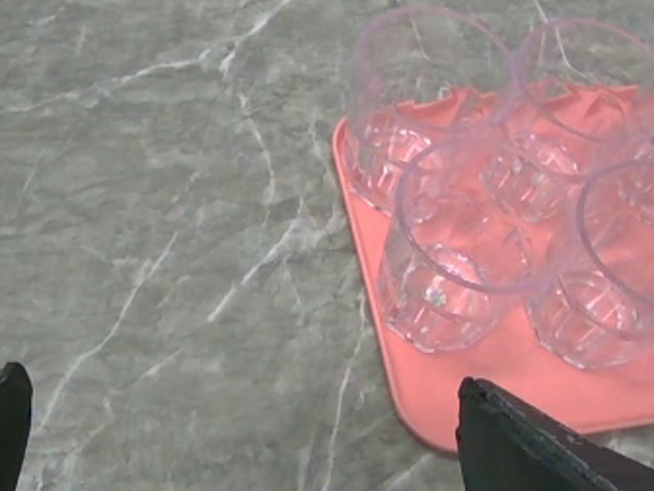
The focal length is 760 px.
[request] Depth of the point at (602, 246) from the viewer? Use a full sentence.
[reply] The distance between the lens and the point at (602, 246) is 18.3 inches.
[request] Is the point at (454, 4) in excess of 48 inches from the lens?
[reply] no
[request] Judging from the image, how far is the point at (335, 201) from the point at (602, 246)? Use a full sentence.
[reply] Measured in 3D, the distance from the point at (335, 201) to the point at (602, 246) is 6.3 inches.
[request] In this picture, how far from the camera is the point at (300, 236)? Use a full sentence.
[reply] The distance from the camera to the point at (300, 236) comes out to 17.4 inches.
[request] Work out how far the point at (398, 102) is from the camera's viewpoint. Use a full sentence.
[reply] Seen from the camera, the point at (398, 102) lies at a depth of 19.9 inches.
